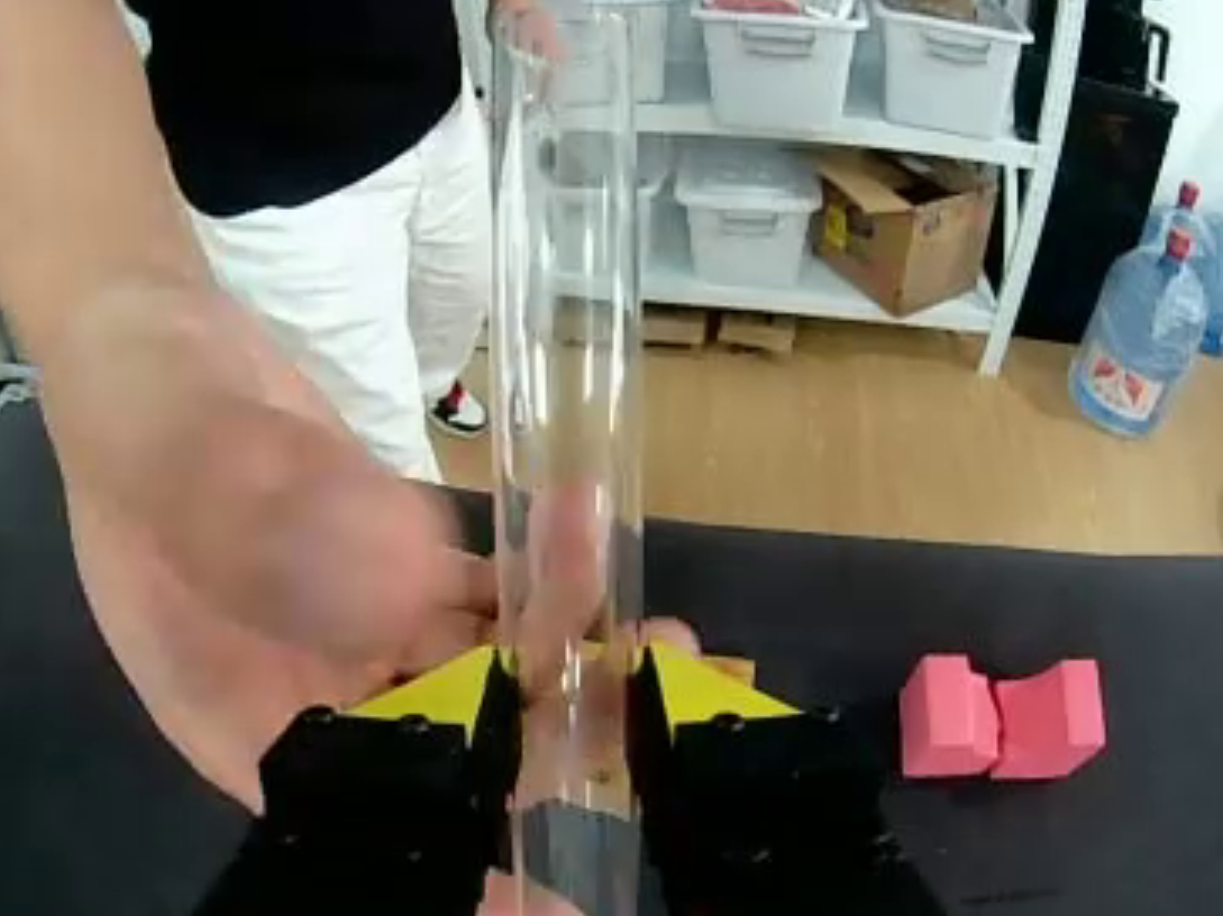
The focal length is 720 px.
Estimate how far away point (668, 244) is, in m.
1.638
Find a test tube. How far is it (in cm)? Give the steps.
Pixel: (564, 335)
Opposite edges: (496, 548), (638, 548)
Apparent size = 638 - 496 = 142 px
Real size ≈ 2.0 cm
Distance from the camera = focal length × real size / apparent size = 720 × 2.0 / 142 = 10.1 cm
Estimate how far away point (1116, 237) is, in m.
1.343
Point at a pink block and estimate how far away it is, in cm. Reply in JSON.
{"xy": [948, 712], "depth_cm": 23.5}
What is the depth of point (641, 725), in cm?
9.4
